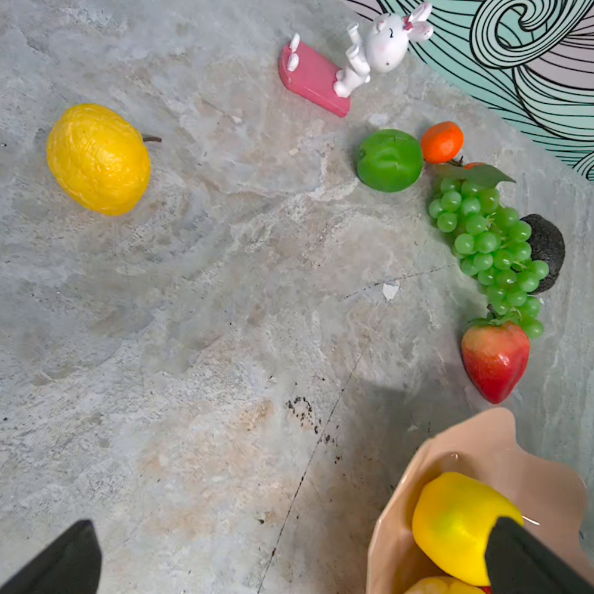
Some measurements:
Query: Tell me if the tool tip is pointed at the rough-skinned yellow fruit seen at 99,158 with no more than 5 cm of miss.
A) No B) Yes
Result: A)
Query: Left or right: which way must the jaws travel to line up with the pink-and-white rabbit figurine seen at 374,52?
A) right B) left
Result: A)
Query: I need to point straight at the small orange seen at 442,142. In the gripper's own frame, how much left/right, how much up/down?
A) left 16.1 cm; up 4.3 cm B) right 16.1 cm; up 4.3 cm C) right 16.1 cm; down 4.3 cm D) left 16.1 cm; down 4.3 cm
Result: B)
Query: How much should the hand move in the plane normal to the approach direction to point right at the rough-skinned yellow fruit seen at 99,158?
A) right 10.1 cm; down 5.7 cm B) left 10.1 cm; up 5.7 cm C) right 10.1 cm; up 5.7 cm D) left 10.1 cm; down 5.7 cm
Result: B)
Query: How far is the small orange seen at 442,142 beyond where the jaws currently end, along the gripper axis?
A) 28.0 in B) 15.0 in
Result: B)
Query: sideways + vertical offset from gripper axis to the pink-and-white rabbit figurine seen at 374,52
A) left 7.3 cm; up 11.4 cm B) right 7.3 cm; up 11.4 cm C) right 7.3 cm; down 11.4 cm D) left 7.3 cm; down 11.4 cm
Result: B)
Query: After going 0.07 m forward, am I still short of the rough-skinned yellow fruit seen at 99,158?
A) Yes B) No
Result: A)
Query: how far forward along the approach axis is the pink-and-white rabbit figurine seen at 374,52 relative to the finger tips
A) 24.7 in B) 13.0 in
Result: B)
